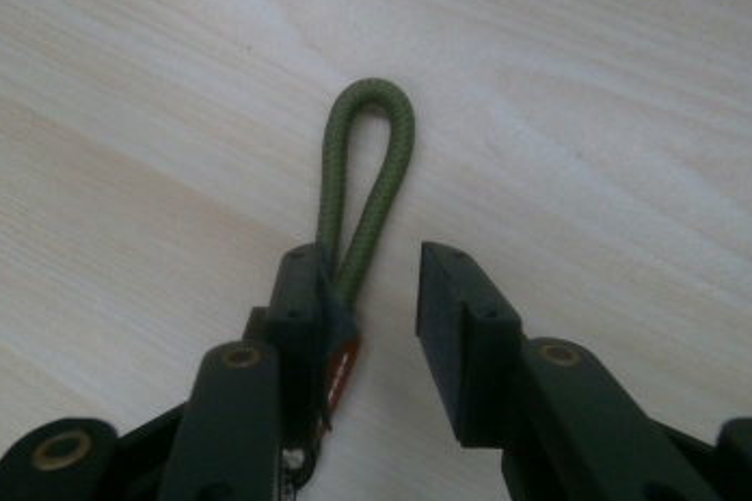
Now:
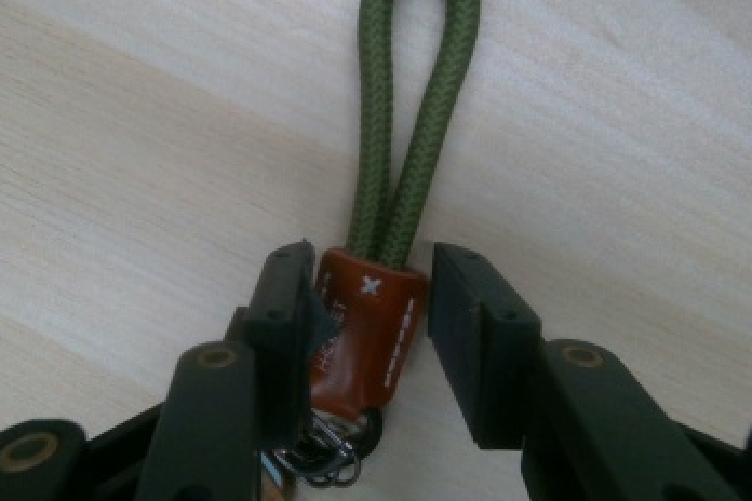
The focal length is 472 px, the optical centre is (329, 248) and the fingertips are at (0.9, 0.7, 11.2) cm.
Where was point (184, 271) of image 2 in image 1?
[169, 328]
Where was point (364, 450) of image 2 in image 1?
[298, 482]
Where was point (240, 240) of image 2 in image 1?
[214, 305]
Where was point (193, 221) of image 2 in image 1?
[178, 288]
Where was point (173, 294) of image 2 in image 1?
[159, 347]
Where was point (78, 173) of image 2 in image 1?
[94, 249]
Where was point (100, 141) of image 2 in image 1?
[112, 224]
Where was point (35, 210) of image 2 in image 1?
[60, 276]
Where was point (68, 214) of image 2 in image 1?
[83, 280]
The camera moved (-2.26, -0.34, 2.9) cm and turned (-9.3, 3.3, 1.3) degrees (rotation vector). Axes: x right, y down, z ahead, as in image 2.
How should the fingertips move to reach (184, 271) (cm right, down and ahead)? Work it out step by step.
In image 1: (169, 328)
Lens distortion: small
Without the rotation = (169, 328) rotated by (9.3, -3.3, -1.3) degrees = (142, 255)
Parallax in x = 142 - 184 = -42 px
Pixels from centre = 142 - 329 = -187 px
Depth = (focal length * move right - pixels from centre * move ahead) / parallax = (472 * (-2.26) - (-187) * 2.9) / (-42) = (-1066.72 - (-542.3)) / (-42) = -524.42 / (-42) = 12.5 cm
Right of the camera = (x - centre x) * depth / focal length = (184 - 329) * 12.5 / 472 = -3.8 cm
Down from the camera = (y - centre y) * depth / focal length = (271 - 248) * 12.5 / 472 = 0.6 cm
From the fingertips = (right, down, depth) - fingertips = (-3.8, 0.6, 12.5) - (0.9, 0.7, 11.2) = (-4.7, -0.1, 1.3) cm
Between the fingers? maybe
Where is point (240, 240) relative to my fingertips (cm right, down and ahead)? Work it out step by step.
In image 1: (214, 305)
Lens distortion: small
Without the rotation = (214, 305) rotated by (9.3, -3.3, -1.3) degrees = (186, 231)
Parallax in x = 186 - 240 = -54 px
Pixels from centre = 186 - 329 = -143 px
Depth = (focal length * move right - pixels from centre * move ahead) / parallax = (472 * (-2.26) - (-143) * 2.9) / (-54) = (-1066.72 - (-414.7)) / (-54) = -652.02 / (-54) = 12.1 cm
Right of the camera = (x - centre x) * depth / focal length = (240 - 329) * 12.1 / 472 = -2.3 cm
Down from the camera = (y - centre y) * depth / focal length = (240 - 248) * 12.1 / 472 = -0.2 cm
From the fingertips = (right, down, depth) - fingertips = (-2.3, -0.2, 12.1) - (0.9, 0.7, 11.2) = (-3.2, -0.9, 0.9) cm
Between the fingers? maybe
